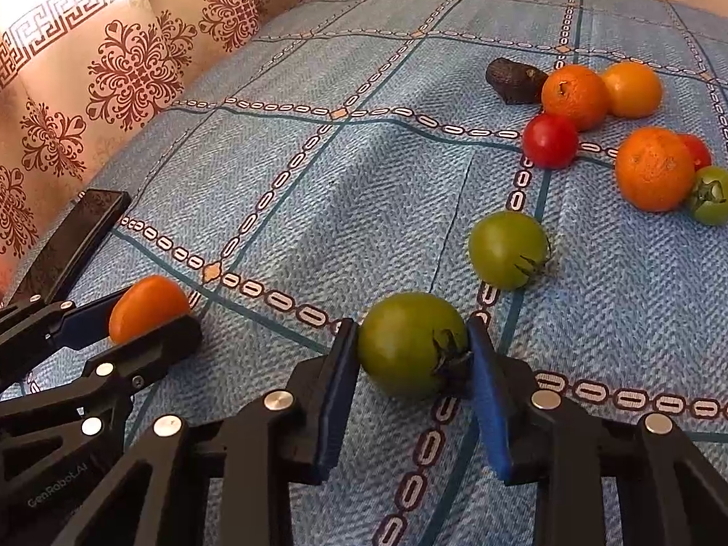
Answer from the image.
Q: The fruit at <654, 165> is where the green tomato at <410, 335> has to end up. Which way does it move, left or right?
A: right
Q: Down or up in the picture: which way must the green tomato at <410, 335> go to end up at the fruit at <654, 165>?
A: up
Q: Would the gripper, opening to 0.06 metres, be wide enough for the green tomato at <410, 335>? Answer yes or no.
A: yes
